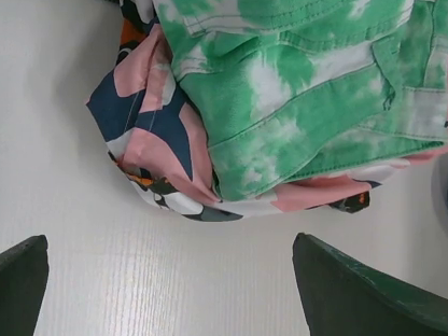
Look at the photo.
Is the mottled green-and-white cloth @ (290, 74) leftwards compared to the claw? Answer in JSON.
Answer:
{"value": false}
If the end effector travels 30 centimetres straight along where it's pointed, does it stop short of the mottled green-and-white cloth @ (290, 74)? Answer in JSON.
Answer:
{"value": false}
